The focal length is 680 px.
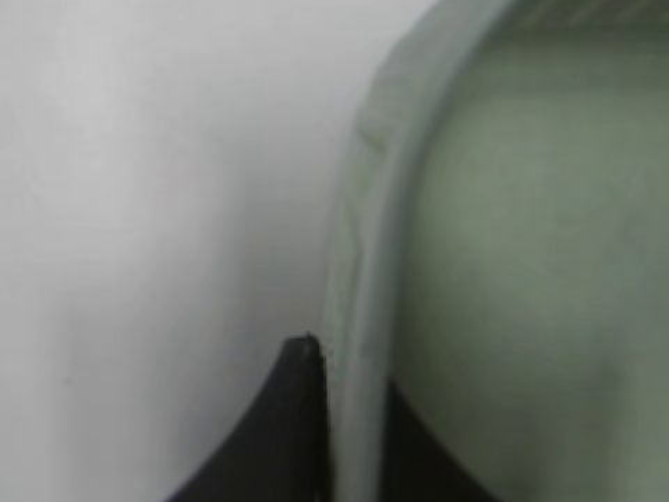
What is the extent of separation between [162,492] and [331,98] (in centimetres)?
13.2

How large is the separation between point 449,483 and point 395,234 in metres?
0.109

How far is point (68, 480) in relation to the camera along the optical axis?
0.210 metres

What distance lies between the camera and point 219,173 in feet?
0.668

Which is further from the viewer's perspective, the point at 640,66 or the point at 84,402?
the point at 84,402

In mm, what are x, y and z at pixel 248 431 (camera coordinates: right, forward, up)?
(-11, 88, -23)

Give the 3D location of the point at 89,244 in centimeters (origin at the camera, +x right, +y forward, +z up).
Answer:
(-7.2, 20.0, 0.2)

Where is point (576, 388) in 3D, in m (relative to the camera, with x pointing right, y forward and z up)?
(0.065, 0.191, -0.037)

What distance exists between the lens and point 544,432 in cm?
19.2

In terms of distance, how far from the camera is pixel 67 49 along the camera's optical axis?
0.191 m

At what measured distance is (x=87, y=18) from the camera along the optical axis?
19.0 cm

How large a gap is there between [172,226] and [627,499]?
149mm

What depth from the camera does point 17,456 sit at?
0.206m

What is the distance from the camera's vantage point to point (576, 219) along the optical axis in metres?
0.184

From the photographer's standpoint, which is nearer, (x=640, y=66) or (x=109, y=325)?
(x=640, y=66)

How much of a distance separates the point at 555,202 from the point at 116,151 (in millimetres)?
124

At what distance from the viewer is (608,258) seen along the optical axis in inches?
7.33

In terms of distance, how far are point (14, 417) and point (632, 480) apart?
0.576ft

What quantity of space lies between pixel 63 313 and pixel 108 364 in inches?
0.80

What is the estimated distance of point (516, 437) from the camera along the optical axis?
0.628ft

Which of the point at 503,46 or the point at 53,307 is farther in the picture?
the point at 53,307
